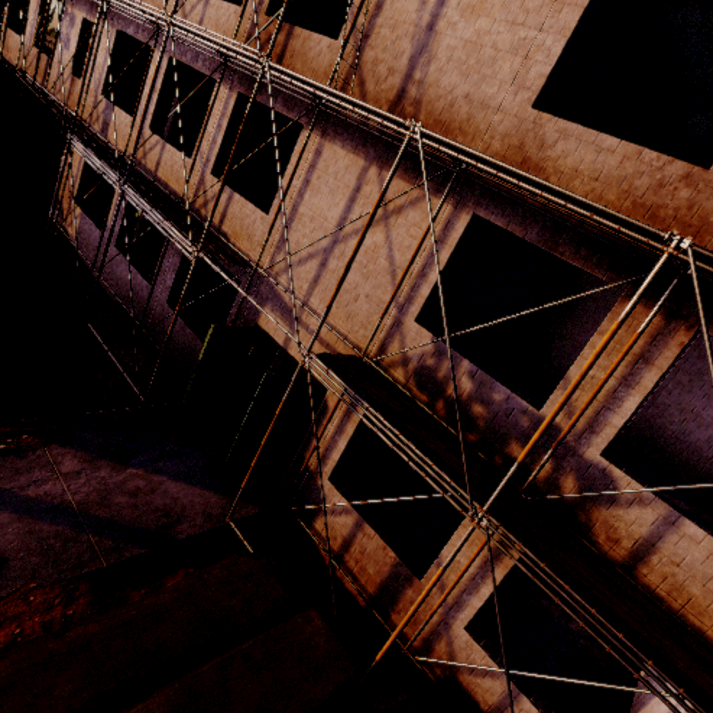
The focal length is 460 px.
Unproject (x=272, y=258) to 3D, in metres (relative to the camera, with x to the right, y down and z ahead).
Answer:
(-1.96, -2.34, 11.54)

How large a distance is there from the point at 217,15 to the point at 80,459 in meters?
11.9

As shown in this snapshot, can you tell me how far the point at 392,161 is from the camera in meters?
9.33

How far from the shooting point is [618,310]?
21.5 feet

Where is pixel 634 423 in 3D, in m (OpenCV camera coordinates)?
(8.34, 2.00, 13.10)

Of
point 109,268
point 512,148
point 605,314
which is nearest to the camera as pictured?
point 512,148

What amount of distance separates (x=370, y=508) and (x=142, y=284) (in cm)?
1021

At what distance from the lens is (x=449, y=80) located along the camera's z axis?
859cm

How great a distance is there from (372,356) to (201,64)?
10242 mm

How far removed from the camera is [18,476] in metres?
8.71

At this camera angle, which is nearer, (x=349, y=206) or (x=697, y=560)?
(x=697, y=560)

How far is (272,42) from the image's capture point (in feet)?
29.7

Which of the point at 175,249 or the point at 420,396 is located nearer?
the point at 420,396

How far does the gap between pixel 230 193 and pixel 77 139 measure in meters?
6.08

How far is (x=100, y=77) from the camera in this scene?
58.5ft

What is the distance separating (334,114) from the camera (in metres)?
10.1

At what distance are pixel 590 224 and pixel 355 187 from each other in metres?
5.02

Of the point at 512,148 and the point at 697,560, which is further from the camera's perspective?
the point at 512,148

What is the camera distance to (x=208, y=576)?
25.2 ft

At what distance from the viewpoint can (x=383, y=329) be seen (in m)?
9.29

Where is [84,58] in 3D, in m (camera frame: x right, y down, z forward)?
(-10.98, -12.11, 20.67)

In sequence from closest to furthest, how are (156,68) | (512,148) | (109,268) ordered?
1. (512,148)
2. (156,68)
3. (109,268)

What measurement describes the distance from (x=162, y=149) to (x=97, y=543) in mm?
11748
